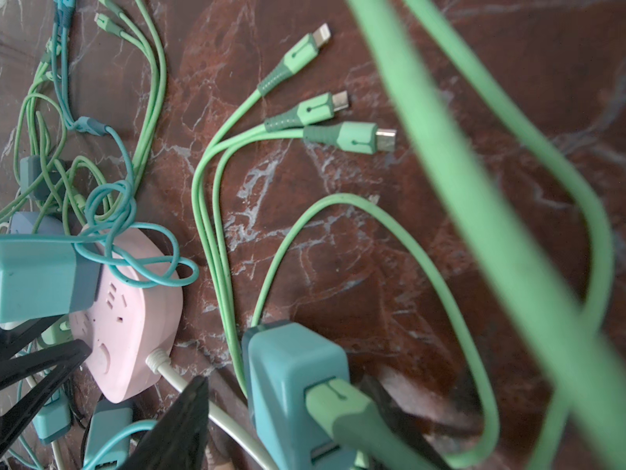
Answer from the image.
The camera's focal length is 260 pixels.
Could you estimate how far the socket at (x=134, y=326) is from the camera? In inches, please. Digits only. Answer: 5.7
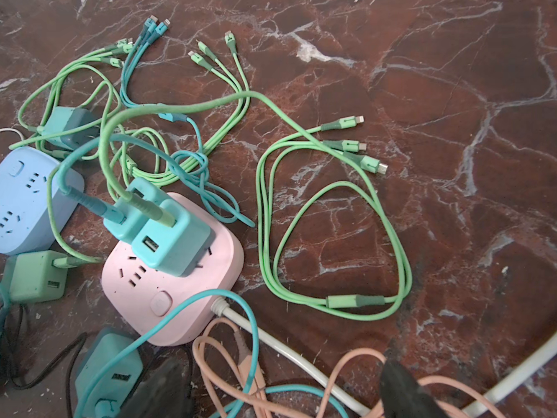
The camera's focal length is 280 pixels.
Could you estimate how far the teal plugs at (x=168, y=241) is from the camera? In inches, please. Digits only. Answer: 7.1
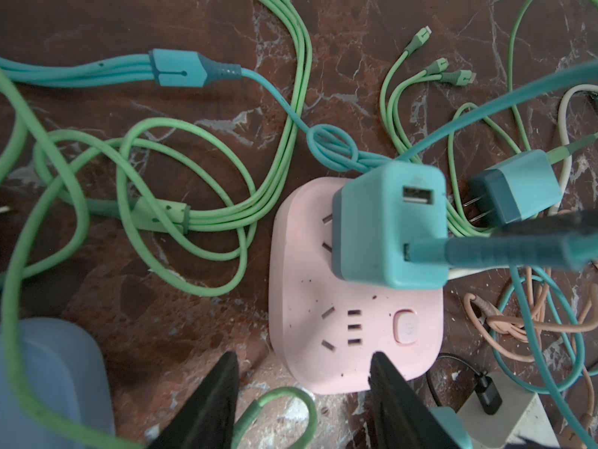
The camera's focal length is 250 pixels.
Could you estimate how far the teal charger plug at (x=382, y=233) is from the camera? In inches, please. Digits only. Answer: 3.1
